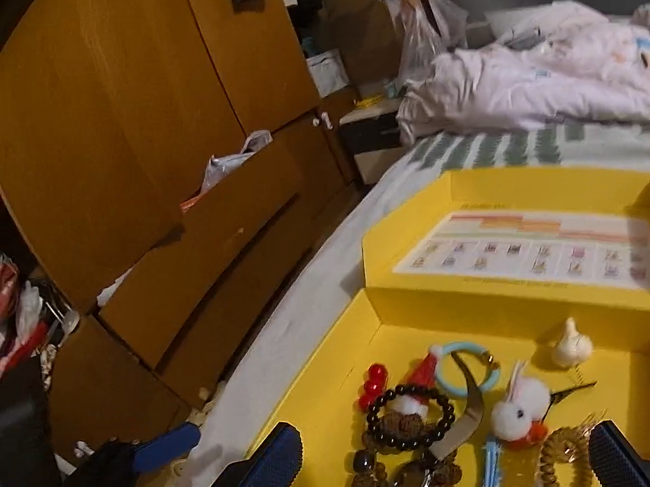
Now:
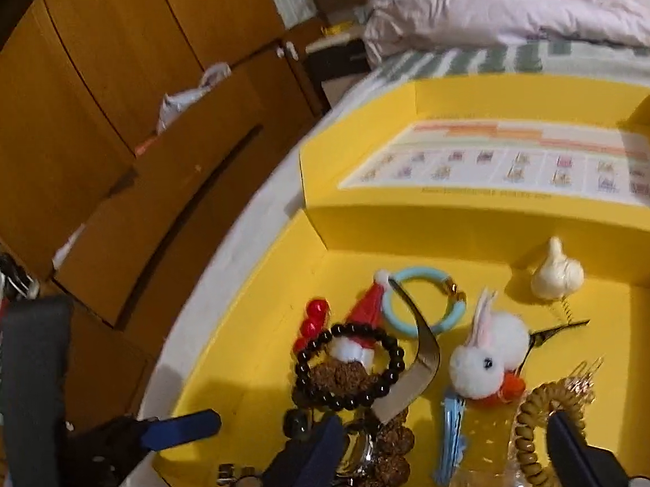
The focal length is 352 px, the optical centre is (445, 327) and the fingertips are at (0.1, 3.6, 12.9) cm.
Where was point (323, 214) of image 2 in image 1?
[380, 294]
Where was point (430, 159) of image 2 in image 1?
[468, 250]
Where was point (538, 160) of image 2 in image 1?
[557, 251]
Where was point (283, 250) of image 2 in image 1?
[346, 323]
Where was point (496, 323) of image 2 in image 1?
[525, 385]
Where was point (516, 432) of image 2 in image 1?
[540, 468]
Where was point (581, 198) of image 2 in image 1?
[591, 286]
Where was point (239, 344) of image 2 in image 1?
[309, 400]
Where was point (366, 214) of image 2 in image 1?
[417, 296]
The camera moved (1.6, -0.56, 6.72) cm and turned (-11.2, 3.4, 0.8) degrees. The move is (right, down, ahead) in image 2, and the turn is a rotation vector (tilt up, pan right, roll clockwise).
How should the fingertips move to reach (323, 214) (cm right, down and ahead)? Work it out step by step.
Match in image 1: (380, 294)
Lens distortion: too large to triangulate
Depth by eye ≈ 28.3 cm
Right of the camera ≈ -10.7 cm
Down from the camera ≈ -9.9 cm
Offset = (right, down, depth) - fingertips = (-10.7, -9.9, 28.3) - (0.1, 3.6, 12.9) = (-10.8, -13.5, 15.4) cm
Is that point where the fingertips would close? no
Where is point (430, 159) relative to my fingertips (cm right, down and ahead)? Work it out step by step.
Match in image 1: (468, 250)
Lens distortion: too large to triangulate
Depth by eye ≈ 29.3 cm
Right of the camera ≈ -1.4 cm
Down from the camera ≈ -15.2 cm
Offset = (right, down, depth) - fingertips = (-1.4, -15.2, 29.3) - (0.1, 3.6, 12.9) = (-1.5, -18.8, 16.4) cm
Is that point where the fingertips would close? no
